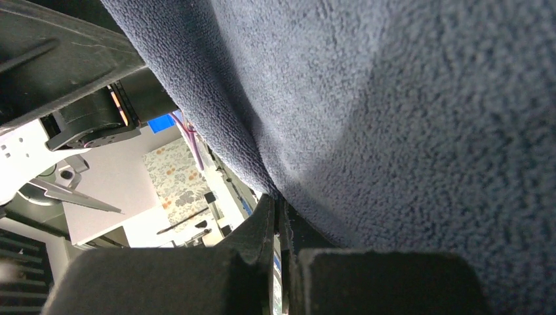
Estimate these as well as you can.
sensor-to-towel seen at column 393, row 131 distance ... 5.4 cm.
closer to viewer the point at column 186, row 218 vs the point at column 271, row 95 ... The point at column 271, row 95.
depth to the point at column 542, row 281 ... 3.9 cm.
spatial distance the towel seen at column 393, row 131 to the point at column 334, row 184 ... 2.9 cm.
